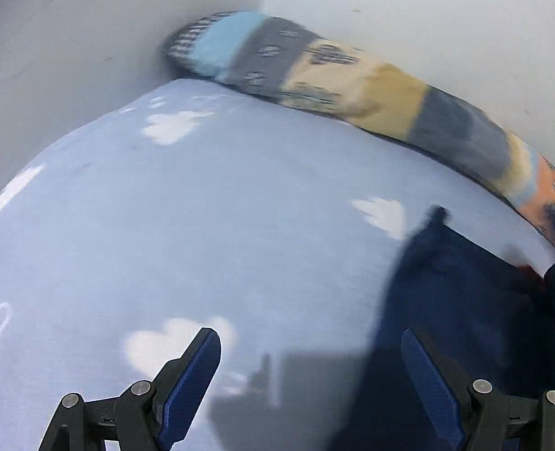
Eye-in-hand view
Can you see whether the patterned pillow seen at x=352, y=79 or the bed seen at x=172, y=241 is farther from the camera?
The patterned pillow.
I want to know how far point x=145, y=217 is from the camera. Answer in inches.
10.9 in.
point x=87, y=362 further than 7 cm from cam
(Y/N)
Y.
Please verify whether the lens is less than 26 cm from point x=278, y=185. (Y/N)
N.
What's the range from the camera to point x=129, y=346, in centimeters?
18.4 cm.
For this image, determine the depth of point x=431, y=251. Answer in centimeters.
29.5 cm.
